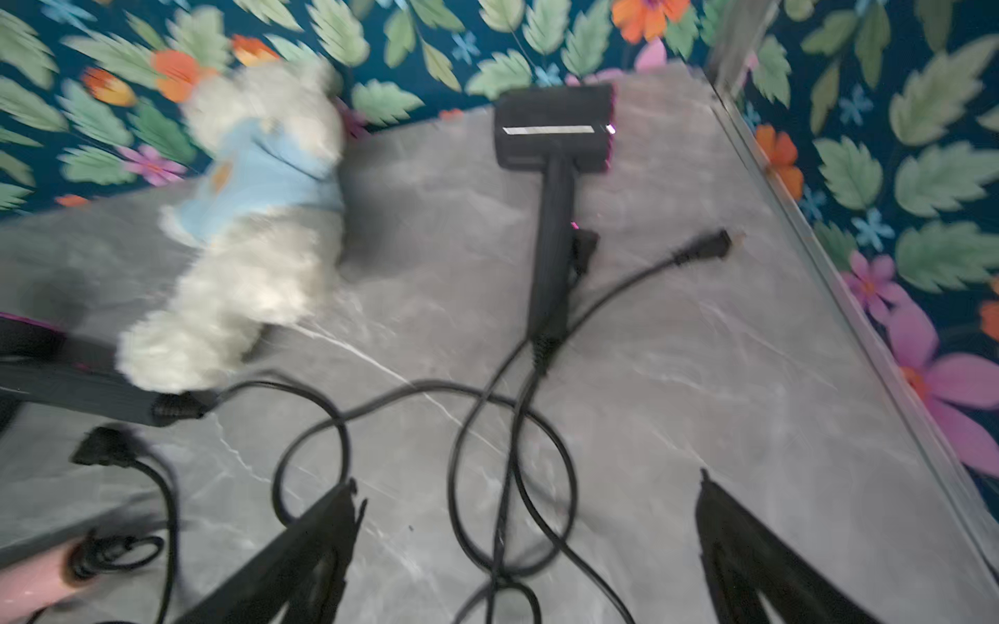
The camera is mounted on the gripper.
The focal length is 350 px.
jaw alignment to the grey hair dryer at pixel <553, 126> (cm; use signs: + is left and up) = [-3, 8]
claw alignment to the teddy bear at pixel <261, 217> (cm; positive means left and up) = [20, 2]
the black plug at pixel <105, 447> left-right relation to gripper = left
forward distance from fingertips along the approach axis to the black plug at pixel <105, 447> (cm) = 15
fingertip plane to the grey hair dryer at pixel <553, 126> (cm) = 28
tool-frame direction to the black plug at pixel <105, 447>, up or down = down
